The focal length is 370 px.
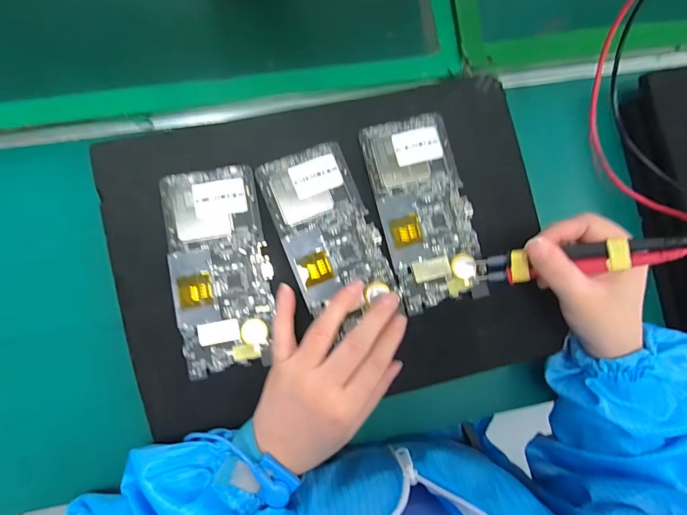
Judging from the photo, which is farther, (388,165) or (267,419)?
(388,165)

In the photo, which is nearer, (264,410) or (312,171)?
(264,410)

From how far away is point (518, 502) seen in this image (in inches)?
10.88

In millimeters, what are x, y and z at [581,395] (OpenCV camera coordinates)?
(183, 107, 287)

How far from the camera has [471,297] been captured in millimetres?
304

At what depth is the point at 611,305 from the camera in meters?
0.263

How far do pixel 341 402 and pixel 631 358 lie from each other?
0.667 feet

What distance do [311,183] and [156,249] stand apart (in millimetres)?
131

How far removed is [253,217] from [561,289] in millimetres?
231

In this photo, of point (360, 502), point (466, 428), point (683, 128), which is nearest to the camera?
point (360, 502)

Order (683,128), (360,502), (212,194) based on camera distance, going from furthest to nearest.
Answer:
(683,128), (212,194), (360,502)

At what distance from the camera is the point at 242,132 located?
30.8 cm

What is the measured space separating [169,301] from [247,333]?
0.208ft

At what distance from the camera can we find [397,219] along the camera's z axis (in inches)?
12.04

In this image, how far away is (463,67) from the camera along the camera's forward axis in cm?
33.8

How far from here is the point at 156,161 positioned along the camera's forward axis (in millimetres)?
293

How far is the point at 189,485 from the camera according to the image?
0.826 ft

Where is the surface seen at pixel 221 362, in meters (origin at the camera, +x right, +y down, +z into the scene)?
(-0.092, 0.079, 0.284)

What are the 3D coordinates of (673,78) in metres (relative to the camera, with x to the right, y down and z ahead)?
(0.292, -0.159, 0.331)

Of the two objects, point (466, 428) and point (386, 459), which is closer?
point (386, 459)

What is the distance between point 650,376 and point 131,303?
0.387 m

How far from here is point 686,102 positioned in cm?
33.1

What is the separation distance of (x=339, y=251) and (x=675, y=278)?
309mm
